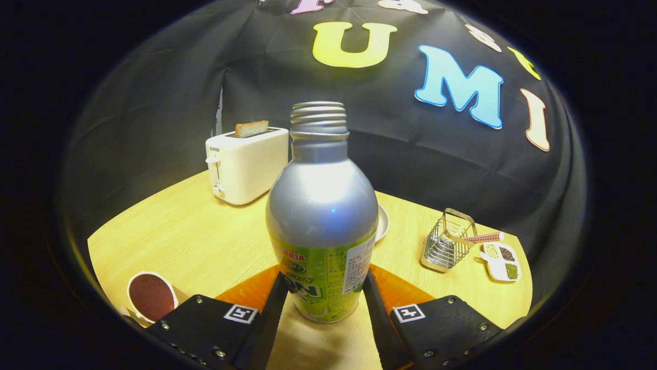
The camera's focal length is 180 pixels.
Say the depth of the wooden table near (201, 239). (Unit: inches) 10.5 in
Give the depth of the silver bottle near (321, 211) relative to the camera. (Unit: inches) 2.9 in
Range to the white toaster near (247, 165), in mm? 349 mm
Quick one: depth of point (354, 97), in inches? 21.0 in
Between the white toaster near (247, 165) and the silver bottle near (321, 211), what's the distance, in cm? 32.7 cm
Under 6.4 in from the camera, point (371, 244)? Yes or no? yes
